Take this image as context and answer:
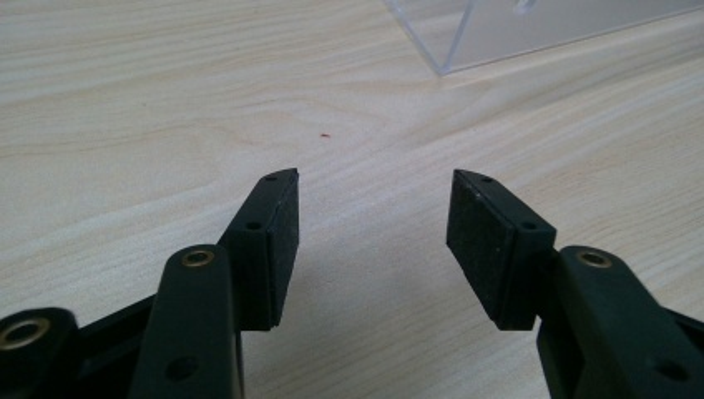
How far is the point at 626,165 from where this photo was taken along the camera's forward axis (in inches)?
6.18

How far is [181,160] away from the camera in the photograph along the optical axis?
0.455 ft

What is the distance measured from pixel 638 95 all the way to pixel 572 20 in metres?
0.050

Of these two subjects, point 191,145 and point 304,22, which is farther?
point 304,22

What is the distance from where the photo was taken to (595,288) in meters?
0.063

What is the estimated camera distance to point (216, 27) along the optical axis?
0.579ft

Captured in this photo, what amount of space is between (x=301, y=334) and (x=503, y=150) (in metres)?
0.112

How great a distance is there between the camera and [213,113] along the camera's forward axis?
0.494ft

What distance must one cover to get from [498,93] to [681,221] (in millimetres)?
91

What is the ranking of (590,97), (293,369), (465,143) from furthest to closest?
(590,97) > (465,143) > (293,369)

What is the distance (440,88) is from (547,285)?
0.117 m

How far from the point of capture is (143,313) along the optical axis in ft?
0.229

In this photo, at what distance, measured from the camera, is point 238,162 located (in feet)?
0.460

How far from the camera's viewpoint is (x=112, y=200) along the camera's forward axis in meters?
0.128

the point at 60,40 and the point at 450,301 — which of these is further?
the point at 60,40

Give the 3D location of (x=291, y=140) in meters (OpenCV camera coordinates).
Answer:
(-0.025, -0.024, 0.148)

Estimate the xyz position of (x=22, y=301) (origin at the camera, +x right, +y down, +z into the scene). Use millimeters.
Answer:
(-101, 31, 110)

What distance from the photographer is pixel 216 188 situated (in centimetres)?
13.4

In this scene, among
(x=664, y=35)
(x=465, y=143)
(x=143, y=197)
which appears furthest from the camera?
(x=664, y=35)

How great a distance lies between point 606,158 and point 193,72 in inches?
7.39

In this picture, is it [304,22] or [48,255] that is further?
[304,22]

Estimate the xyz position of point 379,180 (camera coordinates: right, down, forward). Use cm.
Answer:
(1.1, -0.8, 14.2)
